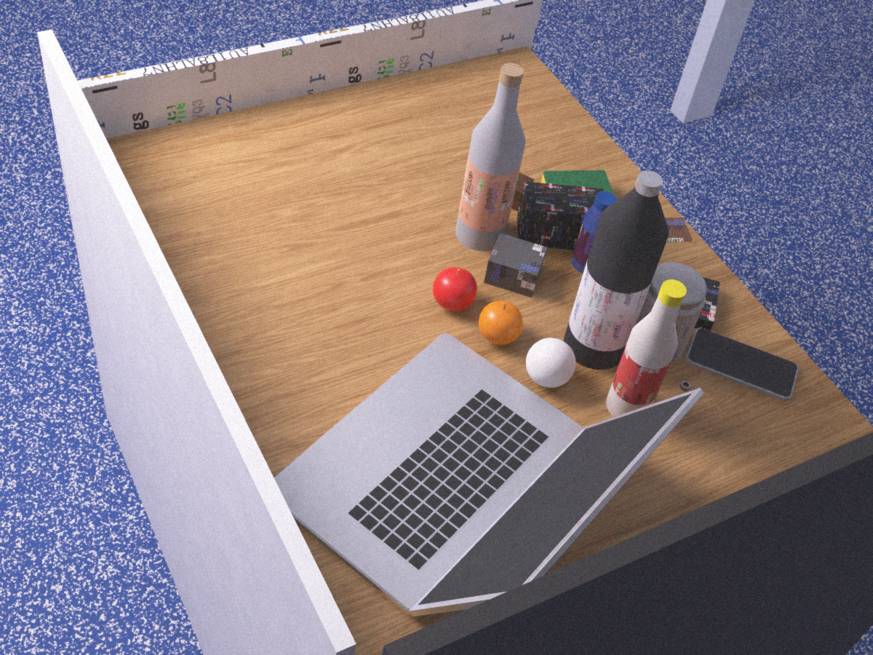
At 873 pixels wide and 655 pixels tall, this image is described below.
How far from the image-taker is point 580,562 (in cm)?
93.8

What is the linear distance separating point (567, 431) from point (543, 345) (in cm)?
11.9

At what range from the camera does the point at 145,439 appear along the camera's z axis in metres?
1.817

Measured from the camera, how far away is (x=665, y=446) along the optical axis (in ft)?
4.825

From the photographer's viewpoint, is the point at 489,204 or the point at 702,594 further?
the point at 489,204

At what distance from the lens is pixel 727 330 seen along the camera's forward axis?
162.5 centimetres

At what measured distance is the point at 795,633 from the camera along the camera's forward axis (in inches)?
57.40

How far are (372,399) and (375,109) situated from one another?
62.3cm

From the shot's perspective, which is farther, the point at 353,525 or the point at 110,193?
the point at 110,193

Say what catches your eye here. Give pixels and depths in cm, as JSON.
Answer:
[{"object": "laptop", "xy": [463, 479], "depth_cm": 138.4}, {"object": "bottle", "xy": [647, 354], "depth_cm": 138.7}]

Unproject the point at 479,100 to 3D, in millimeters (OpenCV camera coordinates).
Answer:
(73, -390, 1920)

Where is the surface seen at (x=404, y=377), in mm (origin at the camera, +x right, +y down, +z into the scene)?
(-42, 66, 1483)

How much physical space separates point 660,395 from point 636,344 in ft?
0.536

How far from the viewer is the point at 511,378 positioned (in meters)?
1.503

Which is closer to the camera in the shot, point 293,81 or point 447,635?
point 447,635

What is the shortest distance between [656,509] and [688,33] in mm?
2370

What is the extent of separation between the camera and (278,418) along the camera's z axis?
4.691ft

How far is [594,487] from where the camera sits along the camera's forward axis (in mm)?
1212
